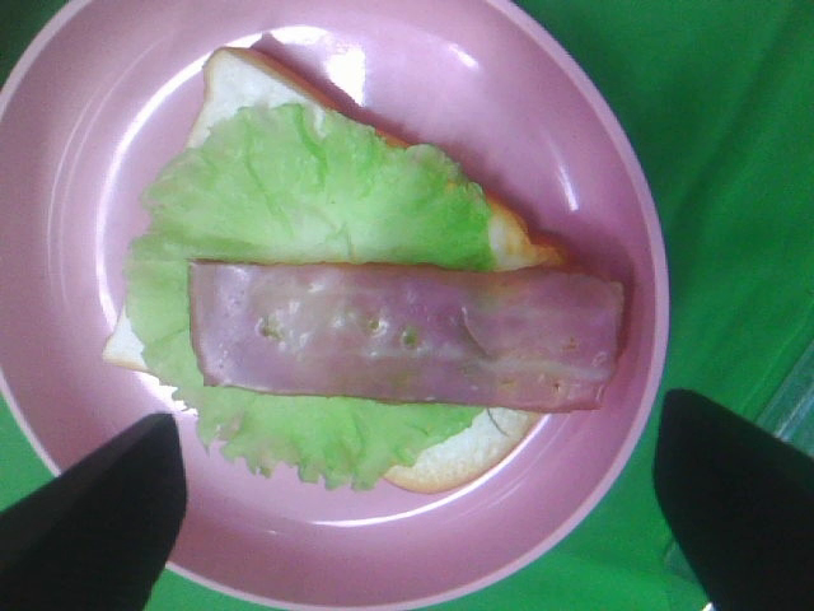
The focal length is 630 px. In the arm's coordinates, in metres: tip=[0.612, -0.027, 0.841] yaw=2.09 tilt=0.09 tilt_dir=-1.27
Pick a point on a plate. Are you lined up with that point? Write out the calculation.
Plate: at (462, 75)
Going straight down, the gripper lands at: (422, 315)
Gap right in the image ≈ 0.008 m
Gap up in the image ≈ 0.064 m
Image right, in the arm's axes = (cos(yaw), sin(yaw)) = (cos(2.09), sin(2.09)) = (-0.496, 0.868)
Image up, in the arm's axes = (-sin(yaw), cos(yaw)) = (-0.868, -0.496)
Move = gap right × image right + gap up × image up = 0.008 × (-0.496, 0.868) + 0.064 × (-0.868, -0.496) = (-0.060, -0.025) m
New position = tip + move = (0.612, -0.027) + (-0.060, -0.025) = (0.552, -0.052) m
Distance to move = √((-0.060)² + (-0.025)²) = 0.065 m
Lined up (within 0.02 m)? 0.065 ≥ 0.02, so no
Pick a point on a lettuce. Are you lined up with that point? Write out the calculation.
Lettuce: at (284, 185)
Going straight down, the gripper lands at: (422, 315)
Gap right in the image ≈ -0.040 m
Gap up in the image ≈ 0.034 m
Image right, in the arm's axes = (cos(yaw), sin(yaw)) = (cos(2.09), sin(2.09)) = (-0.496, 0.868)
Image up, in the arm's axes = (-sin(yaw), cos(yaw)) = (-0.868, -0.496)
Move = gap right × image right + gap up × image up = -0.040 × (-0.496, 0.868) + 0.034 × (-0.868, -0.496) = (-0.010, -0.052) m
New position = tip + move = (0.612, -0.027) + (-0.010, -0.052) = (0.602, -0.079) m
Distance to move = √((-0.010)² + (-0.052)²) = 0.053 m
Lined up (within 0.02 m)? 0.053 ≥ 0.02, so no
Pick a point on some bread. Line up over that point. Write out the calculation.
Bread: at (244, 77)
Going straight down, the gripper lands at: (422, 315)
Gap right in the image ≈ -0.051 m
Gap up in the image ≈ 0.062 m
Image right, in the arm's axes = (cos(yaw), sin(yaw)) = (cos(2.09), sin(2.09)) = (-0.496, 0.868)
Image up, in the arm's axes = (-sin(yaw), cos(yaw)) = (-0.868, -0.496)
Move = gap right × image right + gap up × image up = -0.051 × (-0.496, 0.868) + 0.062 × (-0.868, -0.496) = (-0.029, -0.075) m
New position = tip + move = (0.612, -0.027) + (-0.029, -0.075) = (0.583, -0.102) m
Distance to move = √((-0.029)² + (-0.075)²) = 0.080 m
Lined up already (within 0.02 m)? 0.080 ≥ 0.02, so no
